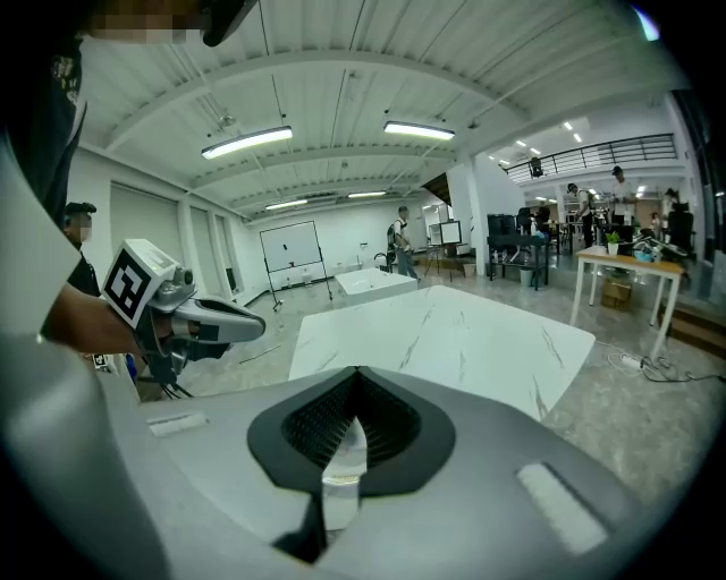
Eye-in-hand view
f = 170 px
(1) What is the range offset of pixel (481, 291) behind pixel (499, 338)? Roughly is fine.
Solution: Approximately 227cm.
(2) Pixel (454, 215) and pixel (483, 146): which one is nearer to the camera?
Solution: That would be pixel (483, 146).
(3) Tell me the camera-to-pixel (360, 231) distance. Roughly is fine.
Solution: 499cm, roughly.
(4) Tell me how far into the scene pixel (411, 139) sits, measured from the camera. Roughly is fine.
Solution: Roughly 276cm.
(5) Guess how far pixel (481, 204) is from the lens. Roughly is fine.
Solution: Maybe 312cm.
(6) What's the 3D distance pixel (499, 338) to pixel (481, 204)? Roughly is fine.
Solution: About 409cm apart.
